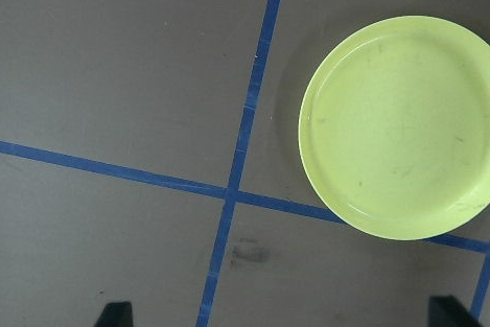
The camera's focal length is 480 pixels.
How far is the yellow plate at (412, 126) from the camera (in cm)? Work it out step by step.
Physical span: about 18.6 cm
Edges: (410, 16), (410, 240)
Apparent span = 240 - 16 = 224 px
Distance = focal length * physical span / apparent span = 480 * 18.6 / 224 = 39.9 cm
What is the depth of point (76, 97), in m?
0.403
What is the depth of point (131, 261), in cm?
42.0
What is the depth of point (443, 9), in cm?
40.2
